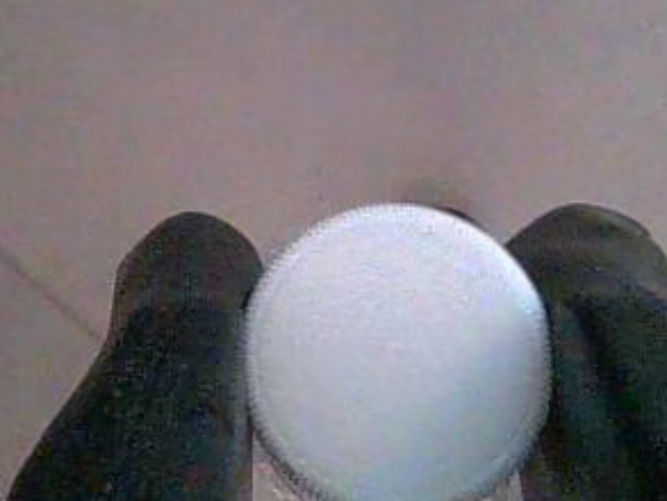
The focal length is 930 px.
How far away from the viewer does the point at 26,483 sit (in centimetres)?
6.9

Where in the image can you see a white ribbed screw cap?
[397, 358]

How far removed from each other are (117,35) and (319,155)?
0.570ft

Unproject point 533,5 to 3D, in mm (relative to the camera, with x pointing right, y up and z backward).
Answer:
(141, 173, -646)

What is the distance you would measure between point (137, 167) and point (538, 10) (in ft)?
1.009

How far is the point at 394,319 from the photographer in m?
0.081

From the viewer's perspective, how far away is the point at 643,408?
7.1 cm

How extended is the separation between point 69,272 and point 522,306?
0.634 meters

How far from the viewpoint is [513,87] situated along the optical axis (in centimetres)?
64.8

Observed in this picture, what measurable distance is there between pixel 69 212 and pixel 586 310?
2.081 ft

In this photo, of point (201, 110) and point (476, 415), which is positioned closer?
point (476, 415)

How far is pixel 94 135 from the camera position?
2.207ft

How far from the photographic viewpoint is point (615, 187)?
0.648 metres

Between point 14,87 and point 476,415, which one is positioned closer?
point 476,415

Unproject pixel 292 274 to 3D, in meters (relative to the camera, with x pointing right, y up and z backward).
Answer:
(-0.004, -0.002, -0.085)

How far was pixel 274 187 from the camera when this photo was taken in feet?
2.181

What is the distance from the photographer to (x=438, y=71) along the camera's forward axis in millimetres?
652
